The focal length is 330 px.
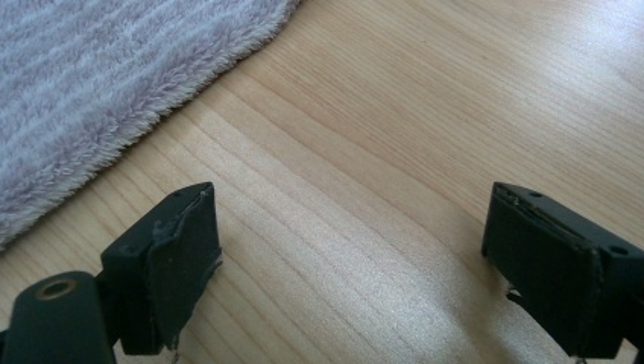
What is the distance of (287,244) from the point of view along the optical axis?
107 mm

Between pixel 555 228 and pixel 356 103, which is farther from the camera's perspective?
pixel 356 103

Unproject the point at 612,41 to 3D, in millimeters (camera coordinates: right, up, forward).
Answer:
(131, 63, 147)

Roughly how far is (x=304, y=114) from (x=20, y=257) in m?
0.107

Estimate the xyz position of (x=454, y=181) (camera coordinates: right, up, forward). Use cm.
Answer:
(4.7, 0.1, 11.6)

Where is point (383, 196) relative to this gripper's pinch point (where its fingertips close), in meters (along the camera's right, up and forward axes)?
(0.013, 0.004, 0.002)

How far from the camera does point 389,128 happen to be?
0.127 meters

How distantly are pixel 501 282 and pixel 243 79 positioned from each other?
0.122 m

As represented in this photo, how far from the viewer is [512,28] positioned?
5.99 inches

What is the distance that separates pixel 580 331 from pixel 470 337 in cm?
3.5

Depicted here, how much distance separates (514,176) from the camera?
0.381 ft

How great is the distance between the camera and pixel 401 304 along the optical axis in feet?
0.322

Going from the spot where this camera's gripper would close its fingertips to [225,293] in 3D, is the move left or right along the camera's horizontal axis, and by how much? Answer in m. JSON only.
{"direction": "left", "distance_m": 0.038}

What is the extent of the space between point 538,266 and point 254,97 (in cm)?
11.1

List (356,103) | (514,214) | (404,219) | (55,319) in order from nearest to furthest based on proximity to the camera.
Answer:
(55,319) < (514,214) < (404,219) < (356,103)

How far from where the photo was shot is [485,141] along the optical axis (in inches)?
4.84

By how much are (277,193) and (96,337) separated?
72mm

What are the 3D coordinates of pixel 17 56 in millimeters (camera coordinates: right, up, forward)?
(-135, 56, 146)

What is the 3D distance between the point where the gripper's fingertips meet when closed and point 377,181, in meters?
0.015

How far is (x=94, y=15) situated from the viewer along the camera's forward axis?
15.8 centimetres

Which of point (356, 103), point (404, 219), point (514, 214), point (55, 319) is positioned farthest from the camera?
point (356, 103)

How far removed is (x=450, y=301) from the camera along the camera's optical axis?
9.7cm

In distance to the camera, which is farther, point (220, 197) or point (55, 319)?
point (220, 197)

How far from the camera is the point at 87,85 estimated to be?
0.138m

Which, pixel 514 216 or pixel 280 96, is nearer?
pixel 514 216

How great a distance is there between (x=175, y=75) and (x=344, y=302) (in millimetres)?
115

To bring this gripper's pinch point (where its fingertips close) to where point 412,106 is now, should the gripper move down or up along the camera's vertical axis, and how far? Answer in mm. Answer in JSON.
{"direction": "up", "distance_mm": 39}
